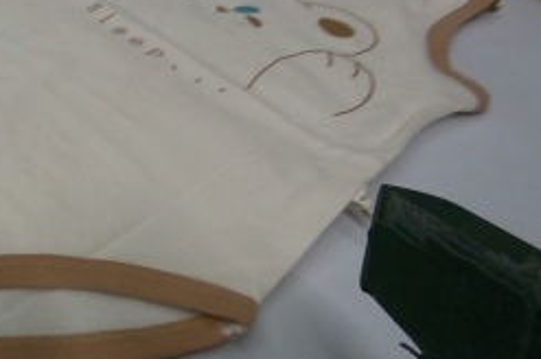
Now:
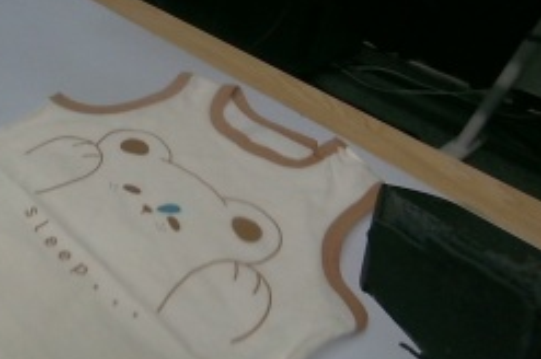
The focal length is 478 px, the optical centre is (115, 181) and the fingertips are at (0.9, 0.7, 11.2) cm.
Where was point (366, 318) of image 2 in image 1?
[488, 98]
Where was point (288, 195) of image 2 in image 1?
[379, 2]
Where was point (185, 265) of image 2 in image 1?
[272, 54]
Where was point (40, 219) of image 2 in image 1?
[105, 13]
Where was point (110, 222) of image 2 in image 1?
[183, 18]
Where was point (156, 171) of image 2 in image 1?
out of view
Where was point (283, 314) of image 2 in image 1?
[390, 93]
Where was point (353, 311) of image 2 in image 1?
[472, 91]
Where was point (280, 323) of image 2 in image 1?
[388, 100]
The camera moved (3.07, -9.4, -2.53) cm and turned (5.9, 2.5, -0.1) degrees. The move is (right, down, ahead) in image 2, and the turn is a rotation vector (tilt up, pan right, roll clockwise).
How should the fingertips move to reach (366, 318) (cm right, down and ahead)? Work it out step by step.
Same point in image 1: (488, 98)
Lens distortion: small
Corrected for the turn = (488, 98) rotated by (-5.9, -2.5, 0.1) degrees = (451, 150)
Shift in y = 150 − 318 = -168 px
Pixels from centre = 150 − 181 = -31 px
Depth = (focal length × move down − pixels from centre × move ahead) / shift = (478 × (-9.4) − (-31) × (-2.53)) / (-168) = (-4493.2 − 78.43) / (-168) = -4571.63 / (-168) = 27.2 cm
Right of the camera ≈ 14.4 cm
Down from the camera ≈ 7.9 cm
Offset = (right, down, depth) − fingertips = (14.4, 7.9, 27.2) − (0.9, 0.7, 11.2) = (13.5, 7.2, 16.0) cm
Between the fingers? no
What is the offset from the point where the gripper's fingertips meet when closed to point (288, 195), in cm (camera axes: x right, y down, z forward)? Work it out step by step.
Same point in image 1: (379, 2)
Lens distortion: small
Corrected for the turn = (379, 2) rotated by (-5.9, -2.5, 0.1) degrees = (345, 60)
Shift in y = 60 − 195 = -135 px
Pixels from centre = 60 − 181 = -121 px
Depth = (focal length × move down − pixels from centre × move ahead) / shift = (478 × (-9.4) − (-121) × (-2.53)) / (-135) = (-4493.2 − 306.13) / (-135) = -4799.33 / (-135) = 35.6 cm
Right of the camera = (x − centre x) × depth / focal length = (288 − 115) × 35.6 / 478 = 12.9 cm
Down from the camera = (y − centre y) × depth / focal length = (195 − 181) × 35.6 / 478 = 1.0 cm
Offset = (right, down, depth) − fingertips = (12.9, 1.0, 35.6) − (0.9, 0.7, 11.2) = (12.0, 0.3, 24.4) cm
Between the fingers? no
